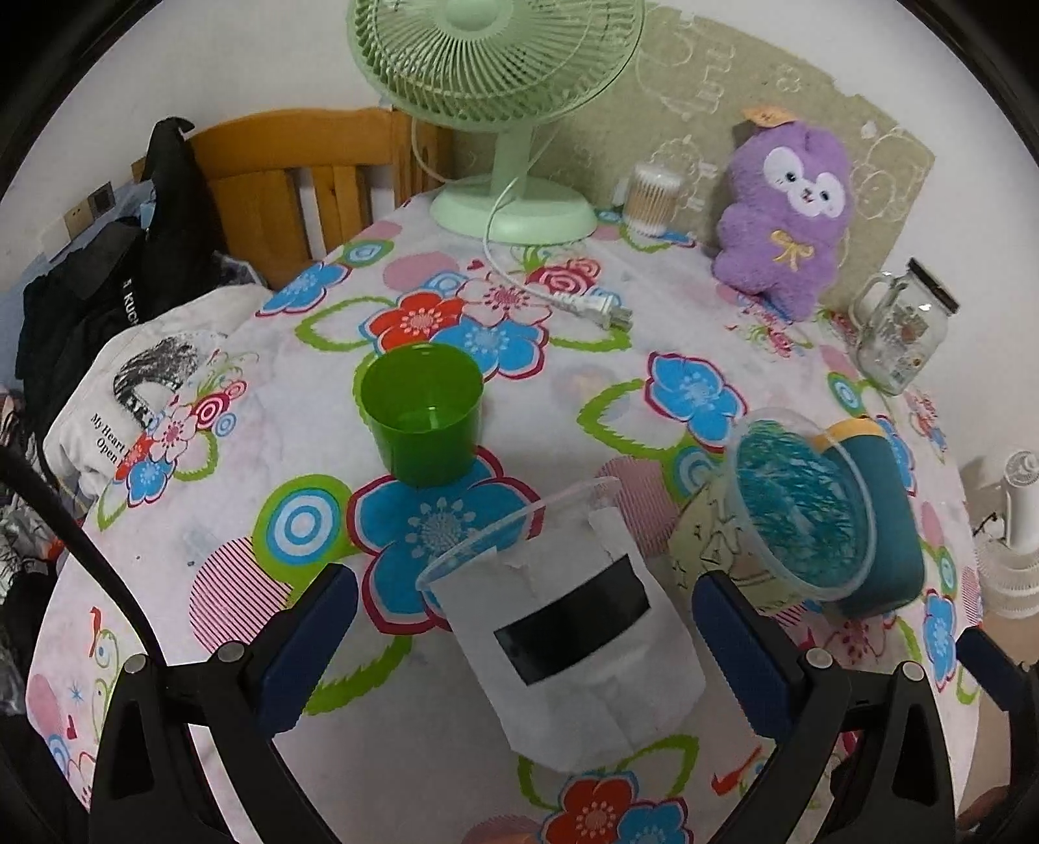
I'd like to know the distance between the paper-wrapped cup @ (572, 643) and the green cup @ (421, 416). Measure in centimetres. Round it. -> 14 centimetres.
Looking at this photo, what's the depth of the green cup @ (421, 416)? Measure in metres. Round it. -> 0.19 metres.
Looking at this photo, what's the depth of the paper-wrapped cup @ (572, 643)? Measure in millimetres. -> 94 millimetres.
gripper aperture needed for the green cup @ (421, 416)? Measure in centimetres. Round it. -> 5 centimetres.
